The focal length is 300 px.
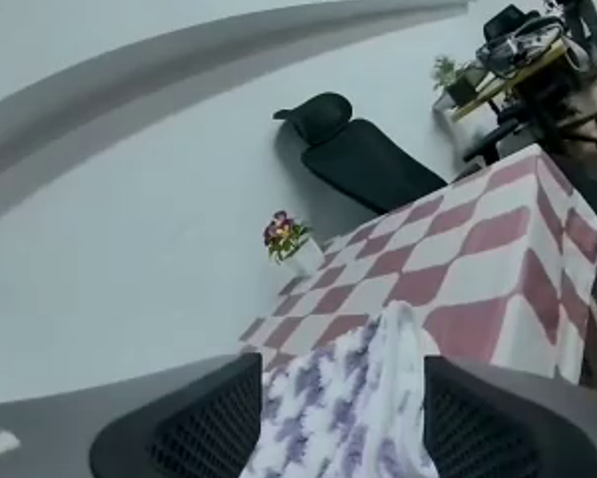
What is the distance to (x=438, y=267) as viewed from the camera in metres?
0.322

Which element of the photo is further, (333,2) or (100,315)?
(333,2)

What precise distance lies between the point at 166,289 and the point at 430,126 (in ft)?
4.878

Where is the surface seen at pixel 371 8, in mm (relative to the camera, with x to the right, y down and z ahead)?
(398, -1356, 1446)

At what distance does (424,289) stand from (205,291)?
56.8 cm

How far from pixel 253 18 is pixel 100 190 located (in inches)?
28.91

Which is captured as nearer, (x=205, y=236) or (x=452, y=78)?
(x=205, y=236)

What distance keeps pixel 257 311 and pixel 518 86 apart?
5.090ft

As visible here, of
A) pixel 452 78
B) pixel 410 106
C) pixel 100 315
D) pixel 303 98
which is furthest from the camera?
pixel 410 106

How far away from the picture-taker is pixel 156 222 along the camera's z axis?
72.3cm

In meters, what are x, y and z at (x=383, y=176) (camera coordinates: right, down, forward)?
(0.264, -0.196, 0.900)

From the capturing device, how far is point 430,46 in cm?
184.9

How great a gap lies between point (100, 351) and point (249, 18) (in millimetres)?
1048

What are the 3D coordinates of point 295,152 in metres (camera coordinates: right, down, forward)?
(-0.013, -0.289, 0.981)

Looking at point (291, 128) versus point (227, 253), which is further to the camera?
point (291, 128)

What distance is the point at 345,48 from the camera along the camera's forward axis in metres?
1.297

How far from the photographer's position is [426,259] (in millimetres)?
358

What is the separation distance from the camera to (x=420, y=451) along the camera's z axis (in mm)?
159

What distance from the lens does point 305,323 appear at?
48.3 cm

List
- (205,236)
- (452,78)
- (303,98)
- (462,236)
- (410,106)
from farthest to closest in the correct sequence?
(410,106)
(452,78)
(303,98)
(205,236)
(462,236)

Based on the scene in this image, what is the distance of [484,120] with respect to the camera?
6.331ft

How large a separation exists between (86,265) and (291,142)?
69.9 cm

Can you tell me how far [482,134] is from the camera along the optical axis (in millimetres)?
1820
